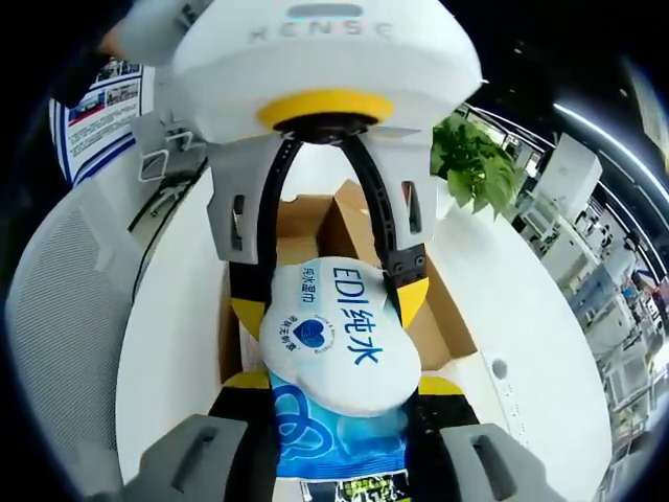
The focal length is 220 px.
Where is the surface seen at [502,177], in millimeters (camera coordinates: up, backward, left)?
(221, -400, -380)

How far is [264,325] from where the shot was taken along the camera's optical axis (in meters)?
0.101

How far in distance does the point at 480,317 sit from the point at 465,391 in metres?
0.162

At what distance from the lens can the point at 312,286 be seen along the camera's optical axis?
12.4 centimetres

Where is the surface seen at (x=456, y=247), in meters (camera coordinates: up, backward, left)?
(0.055, -0.510, -0.283)

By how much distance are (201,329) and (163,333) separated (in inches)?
2.48

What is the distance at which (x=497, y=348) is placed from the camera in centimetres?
31.8

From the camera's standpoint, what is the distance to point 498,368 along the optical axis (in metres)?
0.289

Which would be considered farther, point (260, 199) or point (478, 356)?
point (478, 356)

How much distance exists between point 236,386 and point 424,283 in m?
0.110

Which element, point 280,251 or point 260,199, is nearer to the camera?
point 260,199

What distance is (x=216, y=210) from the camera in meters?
0.089

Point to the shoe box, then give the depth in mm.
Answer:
(439, 314), 319 mm

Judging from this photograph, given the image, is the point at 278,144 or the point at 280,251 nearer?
the point at 278,144

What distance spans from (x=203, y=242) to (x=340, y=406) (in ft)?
1.289

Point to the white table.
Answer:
[156, 357]

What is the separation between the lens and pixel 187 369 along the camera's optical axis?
0.659 ft

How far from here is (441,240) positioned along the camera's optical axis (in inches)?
20.19

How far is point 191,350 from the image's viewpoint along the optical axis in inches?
8.62
